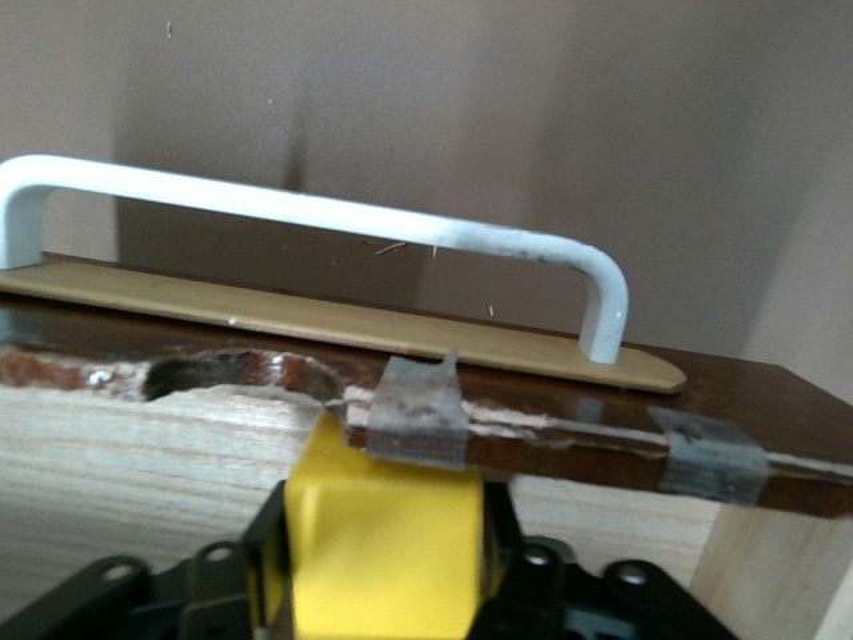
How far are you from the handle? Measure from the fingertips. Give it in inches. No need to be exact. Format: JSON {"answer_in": 5}
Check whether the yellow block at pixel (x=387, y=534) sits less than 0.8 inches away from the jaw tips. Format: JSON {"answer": false}
